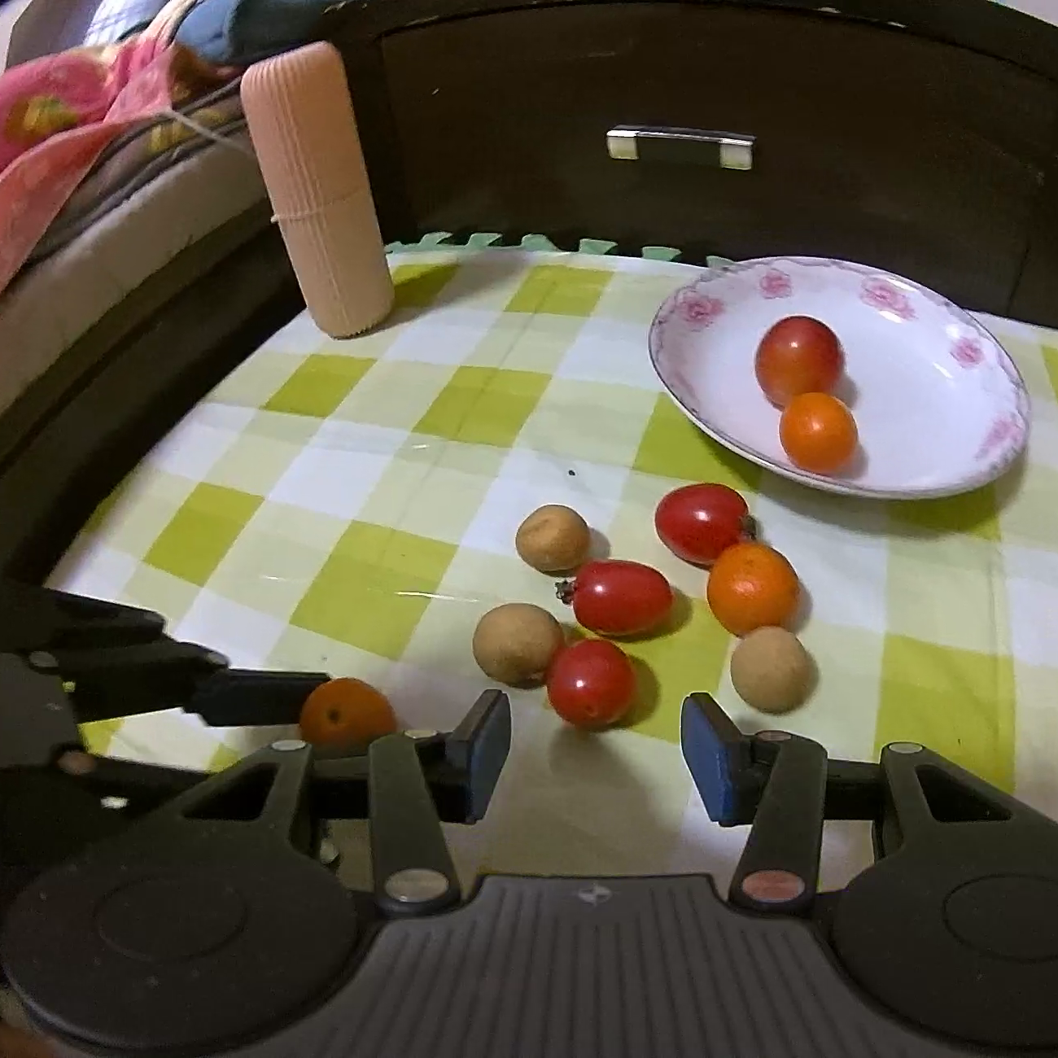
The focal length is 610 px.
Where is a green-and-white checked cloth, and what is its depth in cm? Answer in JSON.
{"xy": [333, 512], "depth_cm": 26.1}
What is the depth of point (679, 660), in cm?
20.9
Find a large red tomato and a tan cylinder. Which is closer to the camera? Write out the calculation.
Large red tomato: pixel (590, 677), depth: about 18.5 cm
Tan cylinder: pixel (296, 104), depth: about 21.7 cm
Depths: 18.5 < 21.7
Answer: large red tomato
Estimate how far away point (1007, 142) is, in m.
0.223
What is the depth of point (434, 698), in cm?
20.5
